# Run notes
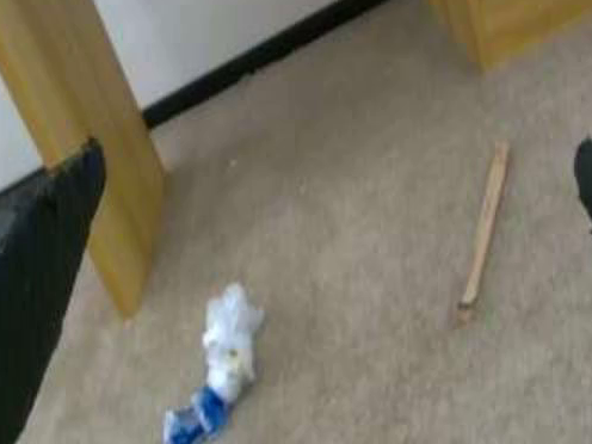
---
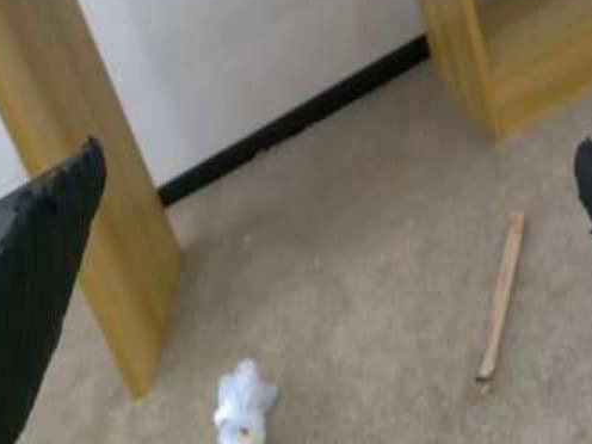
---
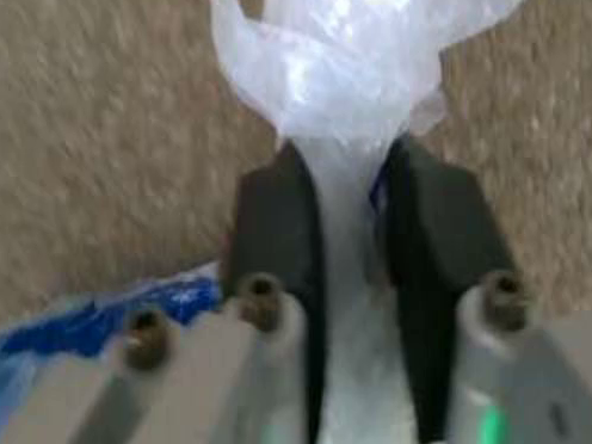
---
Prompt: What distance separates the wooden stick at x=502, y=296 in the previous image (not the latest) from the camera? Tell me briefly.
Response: Looks like 71.6 cm.

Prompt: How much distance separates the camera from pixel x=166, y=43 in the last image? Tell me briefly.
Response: Somewhere near 16.1 cm.

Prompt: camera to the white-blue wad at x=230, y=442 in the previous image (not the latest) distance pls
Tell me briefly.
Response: About 71.0 cm.

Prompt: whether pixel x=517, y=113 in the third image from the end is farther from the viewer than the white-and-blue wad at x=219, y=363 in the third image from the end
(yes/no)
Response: yes

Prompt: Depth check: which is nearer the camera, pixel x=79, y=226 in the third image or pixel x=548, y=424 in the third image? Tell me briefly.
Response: Closer: pixel x=548, y=424 in the third image

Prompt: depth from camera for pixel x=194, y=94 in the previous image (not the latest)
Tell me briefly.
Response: 147.8 cm from the camera.

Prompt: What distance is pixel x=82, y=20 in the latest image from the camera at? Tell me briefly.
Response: 16.0 cm from the camera.

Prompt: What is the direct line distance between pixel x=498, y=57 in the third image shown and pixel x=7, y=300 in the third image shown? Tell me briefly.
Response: approx 14.9 cm

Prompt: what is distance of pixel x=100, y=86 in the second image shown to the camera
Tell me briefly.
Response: Roughly 112.0 cm.

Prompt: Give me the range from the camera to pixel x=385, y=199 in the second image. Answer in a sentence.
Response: It's about 104.4 cm away.

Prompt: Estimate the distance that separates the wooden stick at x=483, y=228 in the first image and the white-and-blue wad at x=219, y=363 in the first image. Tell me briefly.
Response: Close to 35.2 cm.

